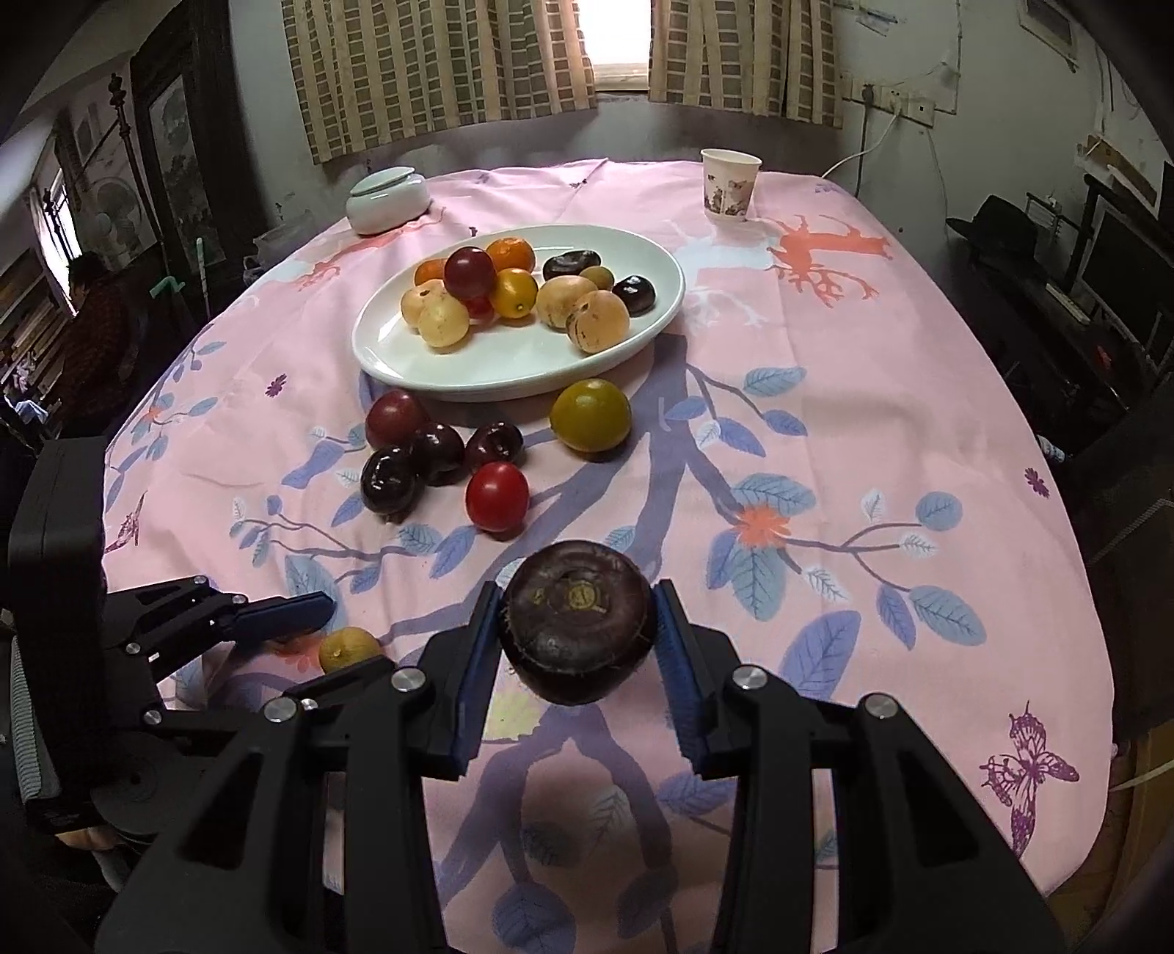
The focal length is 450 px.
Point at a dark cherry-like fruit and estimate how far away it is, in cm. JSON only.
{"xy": [580, 617], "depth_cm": 10.6}
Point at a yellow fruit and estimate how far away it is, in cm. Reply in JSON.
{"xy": [352, 643], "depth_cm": 16.3}
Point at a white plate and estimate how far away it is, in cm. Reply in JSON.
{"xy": [503, 362], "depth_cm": 29.8}
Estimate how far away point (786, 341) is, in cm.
29.0
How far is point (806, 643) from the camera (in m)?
0.163
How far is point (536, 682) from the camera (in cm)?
10.3
